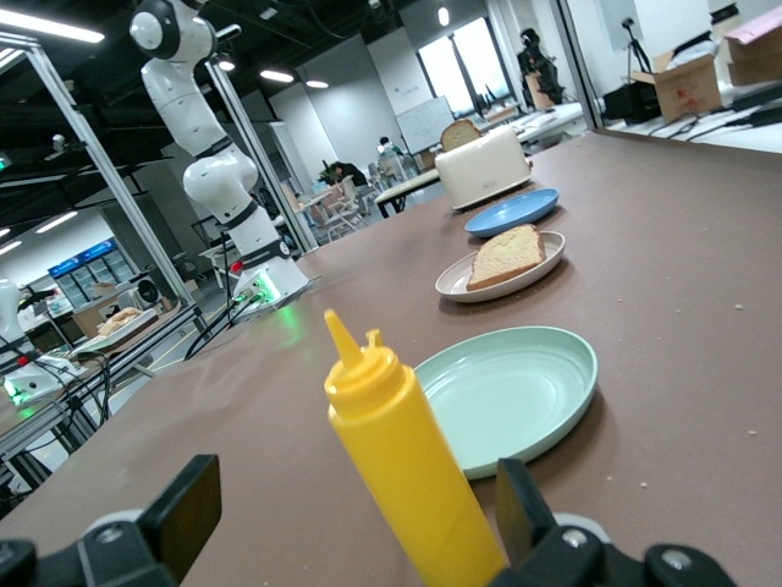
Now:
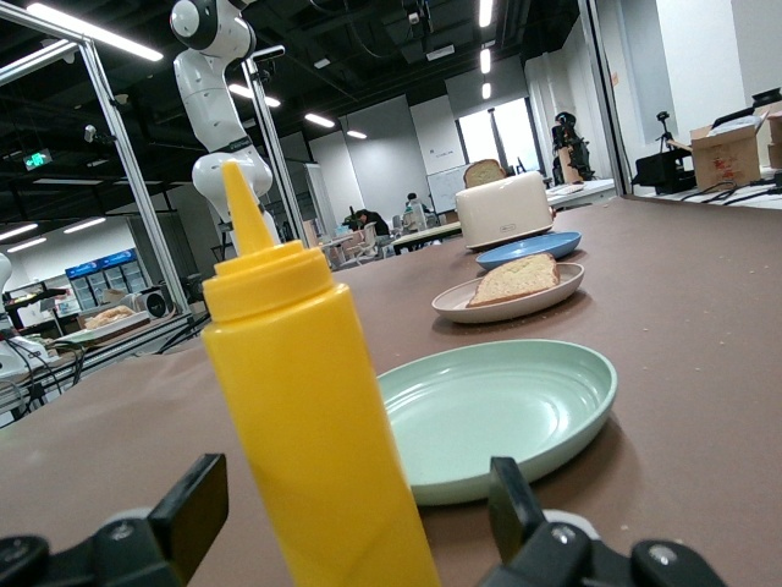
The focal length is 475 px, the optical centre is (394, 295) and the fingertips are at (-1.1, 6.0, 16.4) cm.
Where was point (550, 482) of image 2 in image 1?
[554, 451]
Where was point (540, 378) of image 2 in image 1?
[539, 358]
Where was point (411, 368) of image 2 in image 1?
[435, 360]
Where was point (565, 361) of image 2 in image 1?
[557, 343]
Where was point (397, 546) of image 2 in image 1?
[467, 526]
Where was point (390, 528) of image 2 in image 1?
[464, 516]
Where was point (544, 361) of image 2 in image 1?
[541, 344]
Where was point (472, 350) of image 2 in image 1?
[481, 339]
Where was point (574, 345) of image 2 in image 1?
[564, 331]
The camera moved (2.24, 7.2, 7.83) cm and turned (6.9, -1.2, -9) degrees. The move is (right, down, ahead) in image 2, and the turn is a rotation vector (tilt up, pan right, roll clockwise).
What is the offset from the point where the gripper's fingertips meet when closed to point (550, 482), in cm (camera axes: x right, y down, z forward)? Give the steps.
Same point in image 1: (554, 451)
Lens distortion: small
Without the rotation = (554, 451) rotated by (-6.9, 1.2, 9) degrees = (541, 544)
Parallax in y = 544 - 482 = 62 px
Pixels from centre = 544 - 295 = 249 px
Depth = (focal length * move down - pixels from centre * move ahead) / parallax = (475 * 7.2 - 249 * 7.83) / 62 = (3420 - 1949.67) / 62 = 1470.33 / 62 = 23.7 cm
Right of the camera = (x - centre x) * depth / focal length = (550 - 394) * 23.7 / 475 = 7.8 cm
Down from the camera = (y - centre y) * depth / focal length = (482 - 295) * 23.7 / 475 = 9.3 cm
From the fingertips = (right, down, depth) - fingertips = (7.8, 9.3, 23.7) - (-1.1, 6.0, 16.4) = (8.9, 3.3, 7.3) cm
Between the fingers? no
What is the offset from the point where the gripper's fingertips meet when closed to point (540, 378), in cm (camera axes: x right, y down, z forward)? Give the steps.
Same point in image 1: (539, 358)
Lens distortion: small
Without the rotation = (539, 358) rotated by (-6.9, 1.2, 9) degrees = (537, 442)
Parallax in y = 442 - 378 = 64 px
Pixels from centre = 442 - 295 = 147 px
Depth = (focal length * move down - pixels from centre * move ahead) / parallax = (475 * 7.2 - 147 * 7.83) / 64 = (3420 - 1151.01) / 64 = 2268.99 / 64 = 35.5 cm
Right of the camera = (x - centre x) * depth / focal length = (540 - 394) * 35.5 / 475 = 10.9 cm
Down from the camera = (y - centre y) * depth / focal length = (378 - 295) * 35.5 / 475 = 6.2 cm
From the fingertips = (right, down, depth) - fingertips = (10.9, 6.2, 35.5) - (-1.1, 6.0, 16.4) = (12.0, 0.2, 19.1) cm
Between the fingers? no
